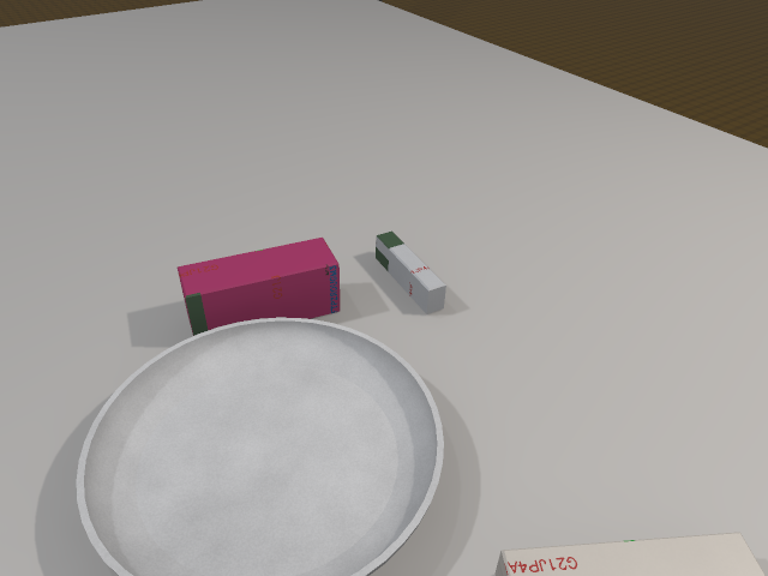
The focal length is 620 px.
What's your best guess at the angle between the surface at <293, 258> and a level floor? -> 0 degrees.
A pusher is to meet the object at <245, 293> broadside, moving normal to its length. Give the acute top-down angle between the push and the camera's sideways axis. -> 66 degrees.
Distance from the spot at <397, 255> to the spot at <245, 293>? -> 8.8 centimetres.
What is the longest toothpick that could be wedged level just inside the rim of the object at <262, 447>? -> 13.1 centimetres.
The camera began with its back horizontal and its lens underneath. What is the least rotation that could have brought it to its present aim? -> 52 degrees.
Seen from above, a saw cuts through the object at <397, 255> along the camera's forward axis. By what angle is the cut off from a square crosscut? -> 61 degrees.
